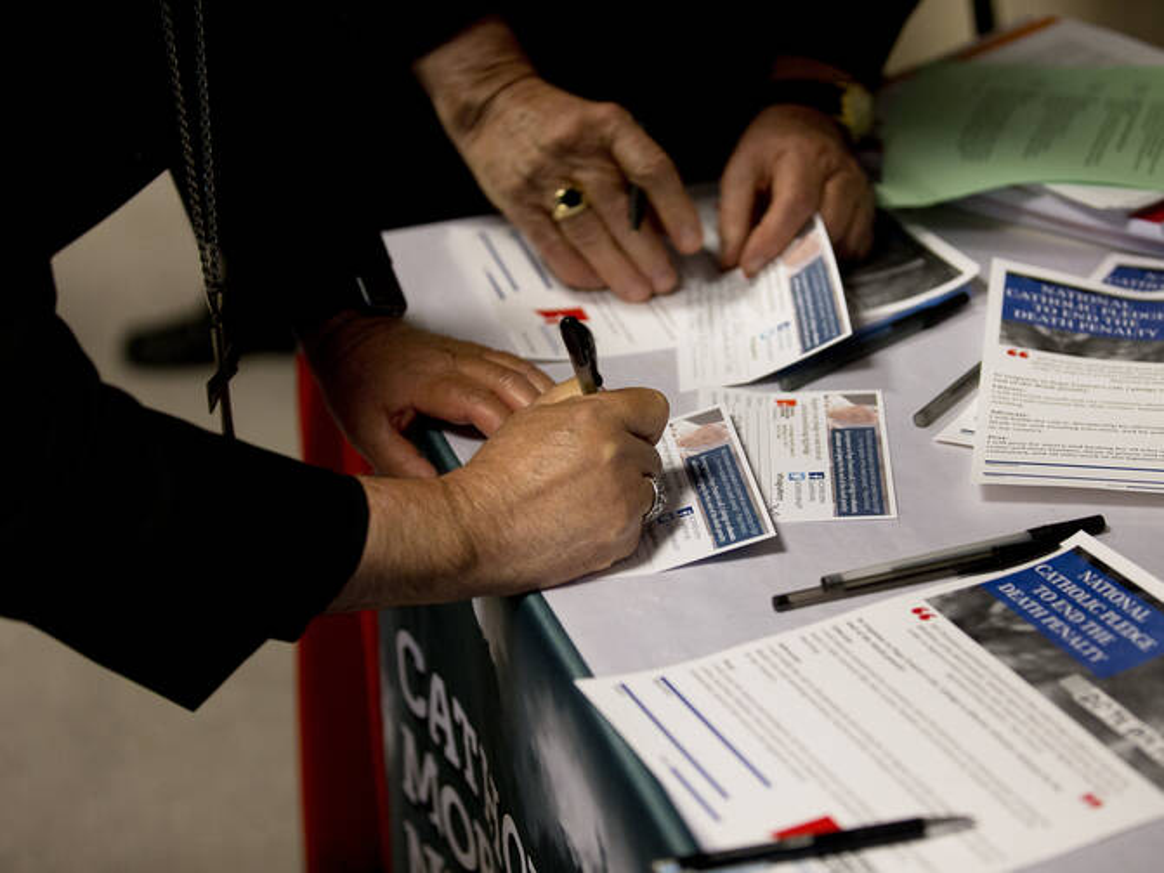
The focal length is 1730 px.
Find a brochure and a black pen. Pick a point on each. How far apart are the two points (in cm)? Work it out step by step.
Brochure: at (816, 452), depth ≈ 79.9 cm
Black pen: at (942, 561), depth ≈ 72.6 cm
Difference across the image ≈ 6.2 cm
Depth difference = 79.9 − 72.6 = 7.3 cm
Distance = √(difference across the image² + depth difference²) = √(6.2² + 7.3²) = 9.6 cm
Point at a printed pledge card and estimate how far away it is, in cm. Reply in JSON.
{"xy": [701, 497], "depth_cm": 77.2}
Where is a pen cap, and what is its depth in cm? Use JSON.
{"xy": [1067, 528], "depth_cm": 73.9}
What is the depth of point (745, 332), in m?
0.891
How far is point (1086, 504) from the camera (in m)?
0.766
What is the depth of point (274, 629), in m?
0.706
